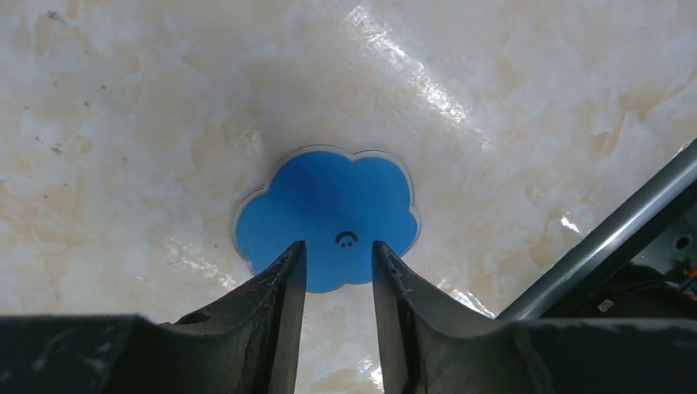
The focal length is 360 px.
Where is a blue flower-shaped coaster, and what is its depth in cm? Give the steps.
Pixel: (334, 201)
Edges: (236, 238), (411, 202)
Span in pixels = sqrt((411 - 236)^2 + (238 - 202)^2) = 179 px
Real span: about 8.5 cm
Depth = focal length * real span / span in pixels = 360 * 8.5 / 179 = 17.1 cm
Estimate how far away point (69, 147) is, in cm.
14.9
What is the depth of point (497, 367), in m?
0.040
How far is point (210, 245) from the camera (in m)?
0.169
